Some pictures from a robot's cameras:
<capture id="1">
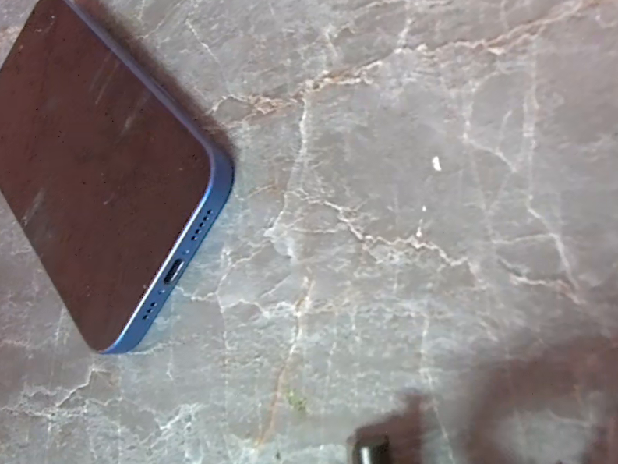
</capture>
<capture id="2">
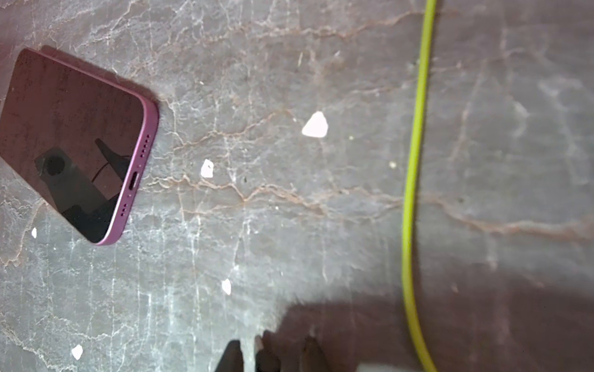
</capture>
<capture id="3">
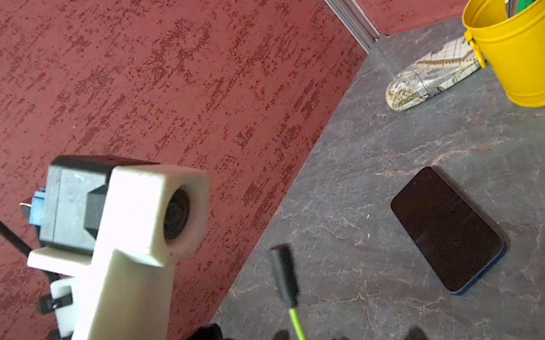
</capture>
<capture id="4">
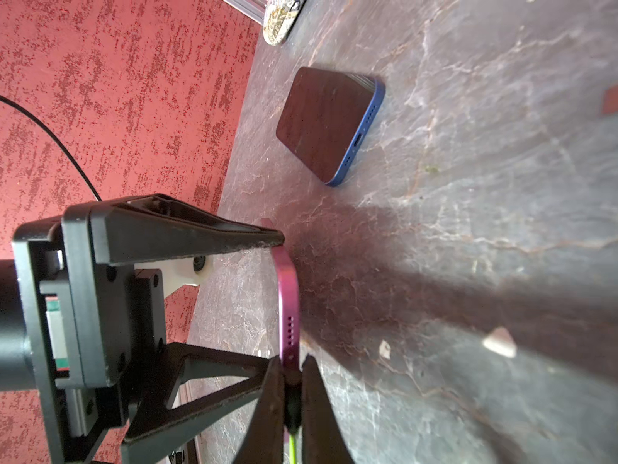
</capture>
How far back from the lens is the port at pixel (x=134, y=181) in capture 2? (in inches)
5.6
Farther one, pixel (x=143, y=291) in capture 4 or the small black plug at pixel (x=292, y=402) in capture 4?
pixel (x=143, y=291) in capture 4
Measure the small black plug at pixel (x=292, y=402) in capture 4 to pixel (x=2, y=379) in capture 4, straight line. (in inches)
4.8
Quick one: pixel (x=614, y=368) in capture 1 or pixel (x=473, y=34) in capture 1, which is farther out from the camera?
pixel (x=473, y=34) in capture 1
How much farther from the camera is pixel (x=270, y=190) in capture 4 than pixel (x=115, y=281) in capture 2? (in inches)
6.0
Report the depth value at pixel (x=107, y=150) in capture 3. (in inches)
23.7
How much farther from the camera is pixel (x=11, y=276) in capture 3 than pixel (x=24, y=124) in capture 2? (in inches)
15.5
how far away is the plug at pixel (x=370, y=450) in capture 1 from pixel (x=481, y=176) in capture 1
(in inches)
2.5
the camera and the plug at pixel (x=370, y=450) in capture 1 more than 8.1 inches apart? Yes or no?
no
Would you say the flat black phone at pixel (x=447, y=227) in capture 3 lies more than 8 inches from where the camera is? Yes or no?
yes
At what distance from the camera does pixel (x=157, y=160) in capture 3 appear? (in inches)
24.9
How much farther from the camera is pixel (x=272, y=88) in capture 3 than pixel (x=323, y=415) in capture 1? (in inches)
22.3
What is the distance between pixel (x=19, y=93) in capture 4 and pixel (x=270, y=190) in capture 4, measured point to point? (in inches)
18.9
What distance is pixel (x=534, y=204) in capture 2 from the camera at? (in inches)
3.2
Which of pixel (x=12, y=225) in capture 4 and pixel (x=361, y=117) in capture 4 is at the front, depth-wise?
pixel (x=361, y=117) in capture 4
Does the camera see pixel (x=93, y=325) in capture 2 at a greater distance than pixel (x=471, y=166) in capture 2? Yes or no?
yes
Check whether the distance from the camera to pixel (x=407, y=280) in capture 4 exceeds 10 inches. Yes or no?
no
